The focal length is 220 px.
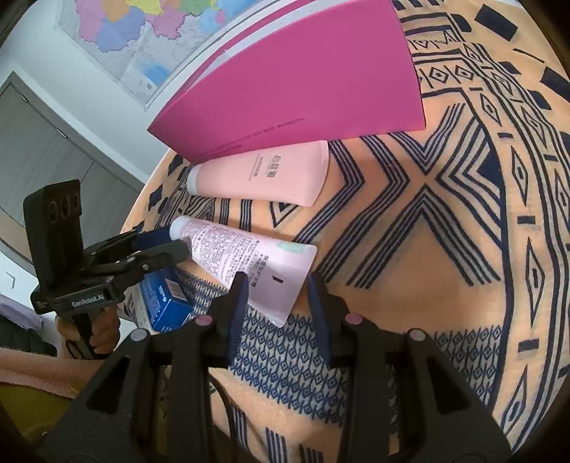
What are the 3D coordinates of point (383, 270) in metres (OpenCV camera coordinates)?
(0.056, 0.024, 0.104)

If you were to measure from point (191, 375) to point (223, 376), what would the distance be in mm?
100

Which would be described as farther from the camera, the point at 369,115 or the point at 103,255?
the point at 103,255

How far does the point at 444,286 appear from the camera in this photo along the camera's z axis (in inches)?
3.13

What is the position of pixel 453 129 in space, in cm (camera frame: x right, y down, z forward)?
(12.8, -6.8, 10.8)

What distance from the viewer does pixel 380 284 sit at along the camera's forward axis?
0.101 metres

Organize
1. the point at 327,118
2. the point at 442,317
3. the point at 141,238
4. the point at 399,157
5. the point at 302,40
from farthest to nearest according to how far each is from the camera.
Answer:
the point at 141,238, the point at 327,118, the point at 399,157, the point at 302,40, the point at 442,317

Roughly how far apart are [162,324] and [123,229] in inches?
15.52

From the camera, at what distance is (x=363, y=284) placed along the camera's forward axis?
107 millimetres

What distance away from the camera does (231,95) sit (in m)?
0.155

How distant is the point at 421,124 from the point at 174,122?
235mm

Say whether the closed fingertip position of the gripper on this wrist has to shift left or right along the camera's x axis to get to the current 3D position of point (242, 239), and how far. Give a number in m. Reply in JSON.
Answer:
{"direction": "left", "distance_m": 0.025}

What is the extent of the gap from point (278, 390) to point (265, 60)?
0.675 ft

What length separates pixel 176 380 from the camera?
4.5 cm

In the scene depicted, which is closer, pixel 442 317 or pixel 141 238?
pixel 442 317

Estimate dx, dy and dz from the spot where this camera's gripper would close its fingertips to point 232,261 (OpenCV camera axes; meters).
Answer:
(-0.030, -0.012, 0.014)

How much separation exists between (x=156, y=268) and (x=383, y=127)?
0.681 feet

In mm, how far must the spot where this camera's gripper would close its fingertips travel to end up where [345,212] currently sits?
62

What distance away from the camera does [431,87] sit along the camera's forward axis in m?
0.135

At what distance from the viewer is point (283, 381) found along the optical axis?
101mm

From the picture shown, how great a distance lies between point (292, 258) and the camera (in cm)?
12.8

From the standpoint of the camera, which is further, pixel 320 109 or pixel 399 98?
pixel 320 109

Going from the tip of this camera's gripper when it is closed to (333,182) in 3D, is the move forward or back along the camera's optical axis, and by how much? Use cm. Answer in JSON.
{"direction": "forward", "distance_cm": 2.5}

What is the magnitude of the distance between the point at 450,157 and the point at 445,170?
0.47 inches

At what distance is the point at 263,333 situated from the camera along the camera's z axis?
0.411 feet

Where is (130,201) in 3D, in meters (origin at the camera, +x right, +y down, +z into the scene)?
(-0.978, -0.148, 1.232)

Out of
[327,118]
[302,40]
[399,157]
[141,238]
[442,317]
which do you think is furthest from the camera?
[141,238]
